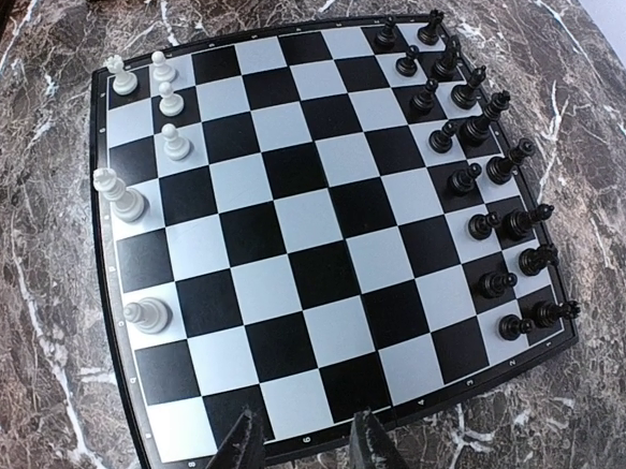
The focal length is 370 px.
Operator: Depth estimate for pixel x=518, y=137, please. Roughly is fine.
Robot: 26 centimeters
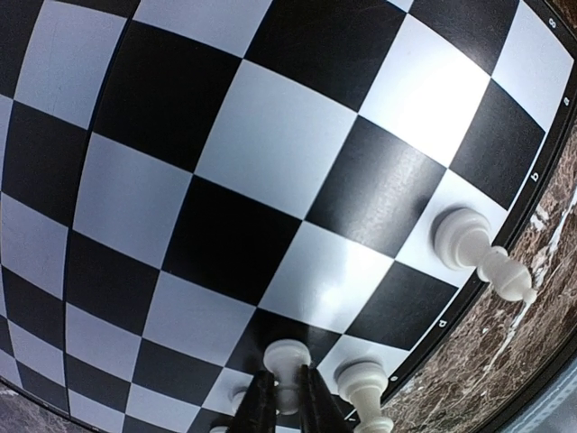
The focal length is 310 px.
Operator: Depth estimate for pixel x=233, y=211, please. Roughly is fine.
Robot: 8 centimeters
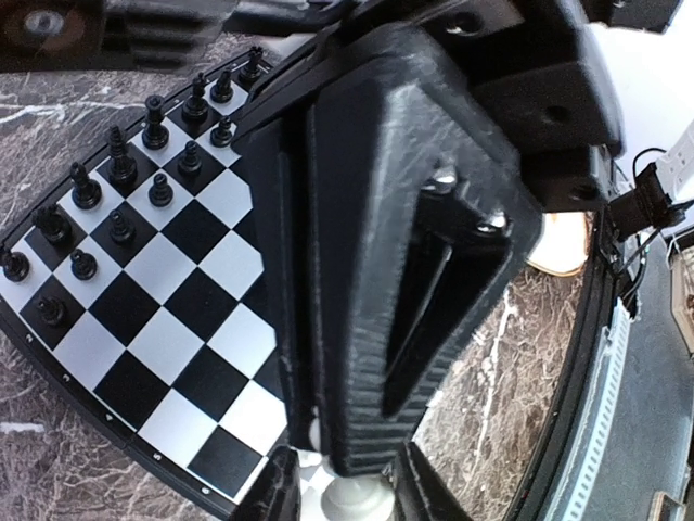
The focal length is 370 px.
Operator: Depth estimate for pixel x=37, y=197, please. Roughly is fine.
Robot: 19 centimeters
